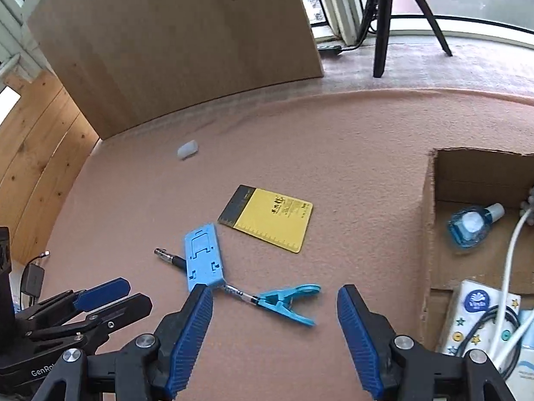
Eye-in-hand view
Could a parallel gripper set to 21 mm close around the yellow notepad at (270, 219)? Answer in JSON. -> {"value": false}
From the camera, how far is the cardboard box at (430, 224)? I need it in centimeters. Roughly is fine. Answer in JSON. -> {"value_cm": 14}
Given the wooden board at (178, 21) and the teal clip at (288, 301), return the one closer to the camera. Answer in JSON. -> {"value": "teal clip"}
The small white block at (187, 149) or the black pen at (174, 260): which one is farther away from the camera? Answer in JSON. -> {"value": "small white block"}
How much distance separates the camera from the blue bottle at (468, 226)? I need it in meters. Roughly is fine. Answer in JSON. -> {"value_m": 0.17}
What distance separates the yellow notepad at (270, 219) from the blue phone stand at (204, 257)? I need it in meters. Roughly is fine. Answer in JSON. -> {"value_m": 0.07}
